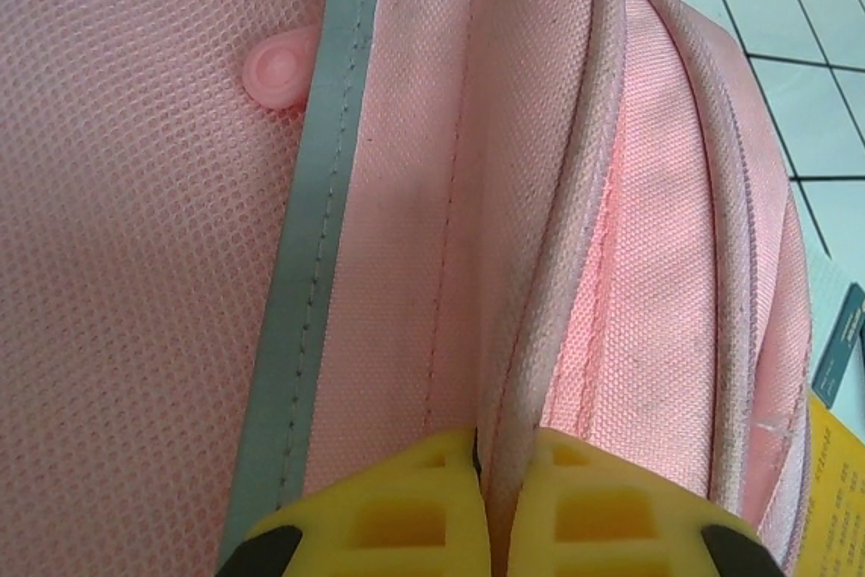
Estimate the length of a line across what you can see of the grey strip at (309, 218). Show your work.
Physical span ≈ 1.0 cm
Edges: (286, 214), (341, 224)
Apparent span = √((341 - 286)² + (224 - 214)²) = 56 px
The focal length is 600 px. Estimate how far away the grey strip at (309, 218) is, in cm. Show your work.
Depth = focal length × physical span / apparent span = 600 × 1.0 / 56 = 10.7 cm
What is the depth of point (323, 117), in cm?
11.6
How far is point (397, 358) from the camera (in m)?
0.106
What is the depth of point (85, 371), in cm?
10.9
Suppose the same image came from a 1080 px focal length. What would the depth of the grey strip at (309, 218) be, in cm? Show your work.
Depth = focal length × physical span / apparent span = 1080 × 1.0 / 56 = 19.3 cm
